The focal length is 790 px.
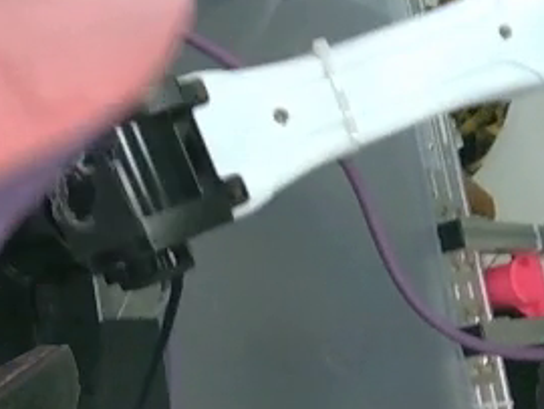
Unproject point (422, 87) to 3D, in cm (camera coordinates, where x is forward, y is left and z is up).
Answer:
(37.0, -7.0, 5.4)

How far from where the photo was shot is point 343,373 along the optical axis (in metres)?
0.61

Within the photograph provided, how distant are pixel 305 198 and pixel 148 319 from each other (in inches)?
7.99

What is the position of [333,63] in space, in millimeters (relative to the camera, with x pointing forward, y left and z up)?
(362, -28, 63)

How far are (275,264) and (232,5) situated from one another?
214 mm

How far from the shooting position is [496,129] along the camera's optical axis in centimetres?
203.2

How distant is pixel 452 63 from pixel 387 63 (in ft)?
0.11

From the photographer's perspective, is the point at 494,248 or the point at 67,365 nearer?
the point at 67,365

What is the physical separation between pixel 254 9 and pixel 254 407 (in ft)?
1.08

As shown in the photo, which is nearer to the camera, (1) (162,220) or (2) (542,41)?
(1) (162,220)

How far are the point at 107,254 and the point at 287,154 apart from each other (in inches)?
3.50

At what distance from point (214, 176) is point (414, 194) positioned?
1.523 feet

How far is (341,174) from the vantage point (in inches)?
27.19

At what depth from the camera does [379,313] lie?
0.67 metres

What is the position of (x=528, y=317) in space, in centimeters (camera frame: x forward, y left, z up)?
(84.5, -28.1, -12.3)

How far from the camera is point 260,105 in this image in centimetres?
35.1

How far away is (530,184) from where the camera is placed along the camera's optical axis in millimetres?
2221

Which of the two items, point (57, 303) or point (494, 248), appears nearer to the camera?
point (57, 303)

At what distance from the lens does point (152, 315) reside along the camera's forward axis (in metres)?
0.49

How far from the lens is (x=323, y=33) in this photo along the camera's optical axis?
0.74 metres

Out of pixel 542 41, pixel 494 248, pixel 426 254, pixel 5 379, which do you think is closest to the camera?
pixel 5 379

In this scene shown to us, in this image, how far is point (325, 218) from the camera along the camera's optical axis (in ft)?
2.15

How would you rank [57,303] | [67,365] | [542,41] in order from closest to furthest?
[67,365]
[542,41]
[57,303]
